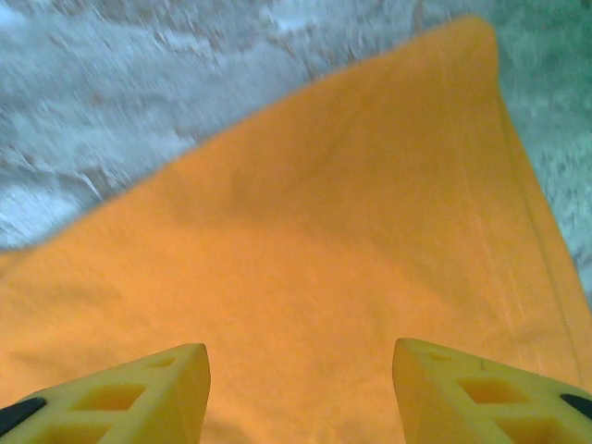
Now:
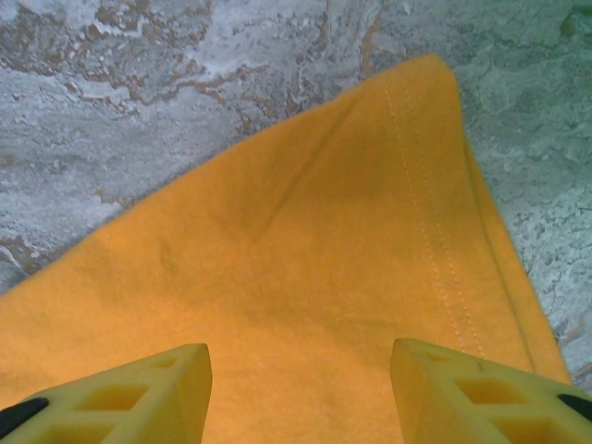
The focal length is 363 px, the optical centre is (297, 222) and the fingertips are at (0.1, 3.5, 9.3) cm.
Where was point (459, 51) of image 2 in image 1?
[495, 17]
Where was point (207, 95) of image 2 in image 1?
[279, 48]
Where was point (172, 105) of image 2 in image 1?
[247, 56]
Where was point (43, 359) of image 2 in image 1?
[116, 274]
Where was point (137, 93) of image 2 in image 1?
[217, 45]
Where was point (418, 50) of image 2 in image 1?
[461, 15]
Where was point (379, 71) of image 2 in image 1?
[428, 31]
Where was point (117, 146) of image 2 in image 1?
[196, 89]
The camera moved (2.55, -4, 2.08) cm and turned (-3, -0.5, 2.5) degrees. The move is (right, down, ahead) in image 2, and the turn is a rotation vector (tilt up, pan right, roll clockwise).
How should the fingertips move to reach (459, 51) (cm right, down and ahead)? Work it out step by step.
In image 1: (495, 17)
Lens distortion: small
Corrected for the turn = (495, 17) rotated by (3, 0.5, -2.5) degrees = (496, -19)
Parallax in y = -19 - 51 = -70 px
Pixels from centre = -19 - 222 = -241 px
Depth = (focal length × move down - pixels from centre × move ahead) / parallax = (363 × (-4) - (-241) × 2.08) / (-70) = (-1452 - (-501.28)) / (-70) = -950.72 / (-70) = 13.6 cm
Right of the camera ≈ 6.2 cm
Down from the camera ≈ -6.5 cm
Offset = (right, down, depth) - fingertips = (6.2, -6.5, 13.6) - (0.1, 3.5, 9.3) = (6.1, -10.0, 4.3) cm
If I closed now, would that point be between the fingertips? no
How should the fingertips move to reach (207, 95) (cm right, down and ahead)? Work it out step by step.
In image 1: (279, 48)
Lens distortion: small
Corrected for the turn = (279, 48) rotated by (3, 0.5, -2.5) degrees = (274, 25)
Parallax in y = 25 - 95 = -70 px
Pixels from centre = 25 - 222 = -197 px
Depth = (focal length × move down - pixels from centre × move ahead) / parallax = (363 × (-4) - (-197) × 2.08) / (-70) = (-1452 - (-409.76)) / (-70) = -1042.24 / (-70) = 14.9 cm
Right of the camera = (x - centre x) × depth / focal length = (207 - 297) × 14.9 / 363 = -3.7 cm
Down from the camera = (y - centre y) × depth / focal length = (95 - 222) × 14.9 / 363 = -5.2 cm
Offset = (right, down, depth) - fingertips = (-3.7, -5.2, 14.9) - (0.1, 3.5, 9.3) = (-3.8, -8.7, 5.6) cm
If I closed now, would that point be between the fingertips? no
